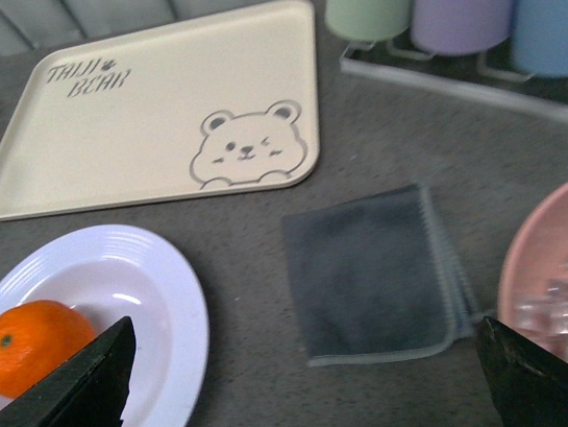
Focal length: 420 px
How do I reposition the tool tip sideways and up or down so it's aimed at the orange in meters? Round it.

0.17 meters to the left / 0.13 meters down

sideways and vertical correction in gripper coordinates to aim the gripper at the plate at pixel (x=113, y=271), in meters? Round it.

0.14 meters to the left / 0.14 meters down

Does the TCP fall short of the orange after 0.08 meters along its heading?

yes

